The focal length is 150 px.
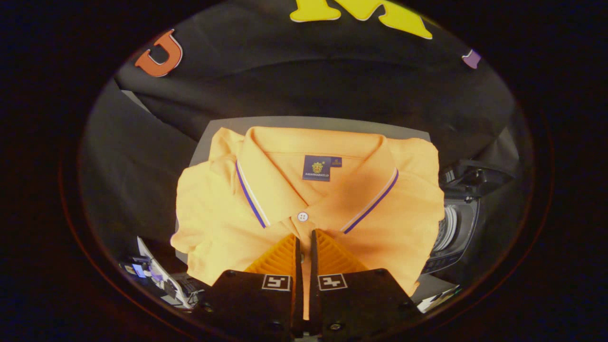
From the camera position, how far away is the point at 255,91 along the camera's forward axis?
0.502 meters

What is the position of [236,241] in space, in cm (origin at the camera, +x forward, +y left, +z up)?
(14.6, 8.3, -9.0)

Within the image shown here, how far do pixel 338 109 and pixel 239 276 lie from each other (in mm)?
684

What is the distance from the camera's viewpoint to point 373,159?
15.9 centimetres

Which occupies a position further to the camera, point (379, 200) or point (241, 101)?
point (241, 101)

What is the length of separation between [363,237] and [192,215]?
23.1 centimetres

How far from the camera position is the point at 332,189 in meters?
0.161

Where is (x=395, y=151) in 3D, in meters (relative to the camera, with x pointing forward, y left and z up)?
(0.173, -0.113, 0.032)

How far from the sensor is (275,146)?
173mm

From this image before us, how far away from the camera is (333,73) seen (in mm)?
401

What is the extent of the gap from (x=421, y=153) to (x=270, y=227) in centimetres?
21.9

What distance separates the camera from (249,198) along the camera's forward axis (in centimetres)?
15.3

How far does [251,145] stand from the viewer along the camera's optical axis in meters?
0.164

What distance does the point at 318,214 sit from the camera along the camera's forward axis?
15.0 centimetres

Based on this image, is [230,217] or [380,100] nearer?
[230,217]

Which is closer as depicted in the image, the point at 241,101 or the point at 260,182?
the point at 260,182

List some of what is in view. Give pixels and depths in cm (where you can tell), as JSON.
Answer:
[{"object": "dark washing machine", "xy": [458, 228]}, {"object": "orange polo shirt", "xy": [228, 209], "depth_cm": 16.6}, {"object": "grey table", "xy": [304, 122]}]

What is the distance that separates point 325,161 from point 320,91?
47.9cm
